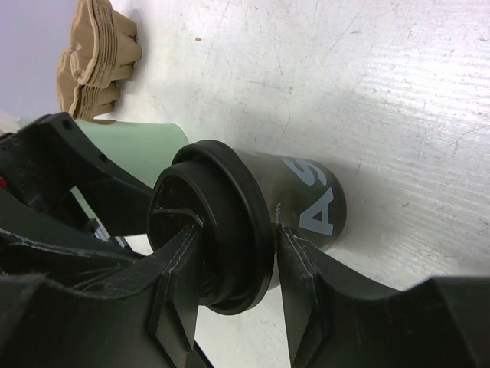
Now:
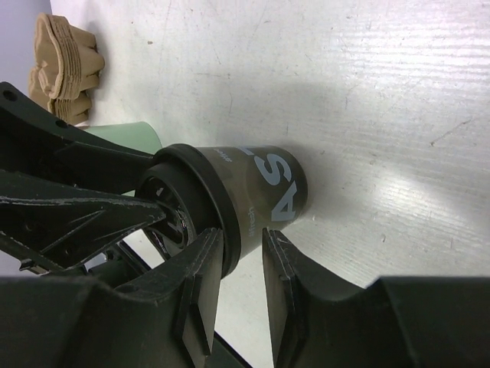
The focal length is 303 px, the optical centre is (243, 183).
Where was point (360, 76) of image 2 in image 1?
[486, 118]
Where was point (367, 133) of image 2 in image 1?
[482, 193]
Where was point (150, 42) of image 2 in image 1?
[198, 39]
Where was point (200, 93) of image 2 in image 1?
[249, 104]
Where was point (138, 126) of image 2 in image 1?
[169, 129]
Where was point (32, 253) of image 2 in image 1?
moved
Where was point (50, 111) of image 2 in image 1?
[76, 97]
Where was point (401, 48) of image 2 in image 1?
out of view
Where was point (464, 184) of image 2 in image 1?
out of view
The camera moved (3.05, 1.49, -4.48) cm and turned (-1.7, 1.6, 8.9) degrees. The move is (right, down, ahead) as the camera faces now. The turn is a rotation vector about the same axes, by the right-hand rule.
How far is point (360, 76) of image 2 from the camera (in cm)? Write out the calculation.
Match in image 1: (486, 118)
Lens distortion: small
Without the rotation = (486, 118) rotated by (1.7, -1.6, -8.9) degrees = (461, 74)
Shift in x = 461 - 360 = 101 px
Pixels from centre = 461 - 243 = 218 px
Depth = (focal length × move right - pixels from centre × move ahead) / shift = (303 × 3.05 - 218 × (-4.48)) / 101 = (924.15 - (-976.64)) / 101 = 1900.79 / 101 = 18.8 cm
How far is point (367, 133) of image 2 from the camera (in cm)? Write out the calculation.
Match in image 1: (482, 193)
Lens distortion: small
Without the rotation = (482, 193) rotated by (1.7, -1.6, -8.9) degrees = (467, 148)
Shift in x = 467 - 367 = 100 px
Pixels from centre = 467 - 243 = 224 px
Depth = (focal length × move right - pixels from centre × move ahead) / shift = (303 × 3.05 - 224 × (-4.48)) / 100 = (924.15 - (-1003.52)) / 100 = 1927.67 / 100 = 19.3 cm
